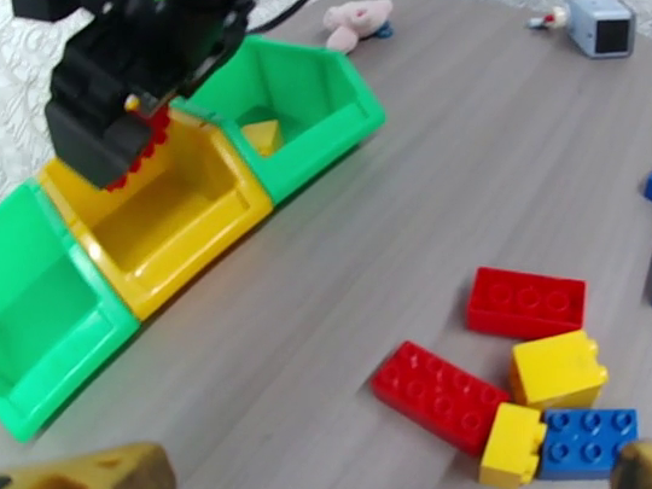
### Viewed in portrait after an anticlockwise quarter-turn, does the green bin seen at (x=38, y=319) lie toward the top or bottom?
bottom

### To set a cup down right next to the blue brick seen at (x=584, y=442), which side of the image should it go on, right or left?
right

